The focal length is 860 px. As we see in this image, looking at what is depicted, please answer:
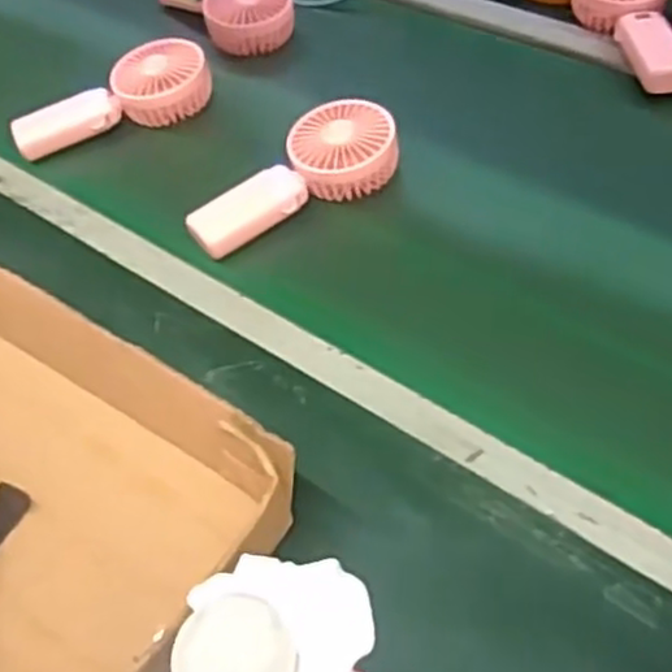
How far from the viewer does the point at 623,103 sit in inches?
28.74

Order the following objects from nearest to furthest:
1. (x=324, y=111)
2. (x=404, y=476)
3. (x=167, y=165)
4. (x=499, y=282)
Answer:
(x=404, y=476)
(x=499, y=282)
(x=324, y=111)
(x=167, y=165)

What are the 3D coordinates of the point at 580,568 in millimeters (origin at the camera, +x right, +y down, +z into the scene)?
(132, 125, 463)

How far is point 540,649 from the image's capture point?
44.4 cm

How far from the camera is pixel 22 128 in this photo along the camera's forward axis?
0.77 meters

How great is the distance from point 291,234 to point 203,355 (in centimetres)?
14.2

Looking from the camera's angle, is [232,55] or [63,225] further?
[232,55]

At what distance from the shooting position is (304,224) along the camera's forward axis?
689 millimetres

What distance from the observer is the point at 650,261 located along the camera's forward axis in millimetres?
602

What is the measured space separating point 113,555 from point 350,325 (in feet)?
0.74

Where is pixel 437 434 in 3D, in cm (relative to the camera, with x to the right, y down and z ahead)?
(6.3, 6.1, 53.3)

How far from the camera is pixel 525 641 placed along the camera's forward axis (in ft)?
1.47

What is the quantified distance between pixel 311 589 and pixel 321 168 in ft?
1.33

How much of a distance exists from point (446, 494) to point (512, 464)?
0.161ft

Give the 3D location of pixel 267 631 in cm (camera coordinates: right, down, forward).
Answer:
(-2.5, 10.9, 32.5)

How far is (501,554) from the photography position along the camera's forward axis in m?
0.47

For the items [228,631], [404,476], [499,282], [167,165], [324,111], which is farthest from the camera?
[167,165]

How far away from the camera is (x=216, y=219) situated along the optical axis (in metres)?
0.67

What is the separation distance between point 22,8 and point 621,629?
1.04 m

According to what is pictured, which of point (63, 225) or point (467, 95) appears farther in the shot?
point (467, 95)

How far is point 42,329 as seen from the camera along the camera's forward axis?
0.59 meters

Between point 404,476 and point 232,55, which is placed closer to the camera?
point 404,476

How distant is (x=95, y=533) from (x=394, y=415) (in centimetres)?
19.4
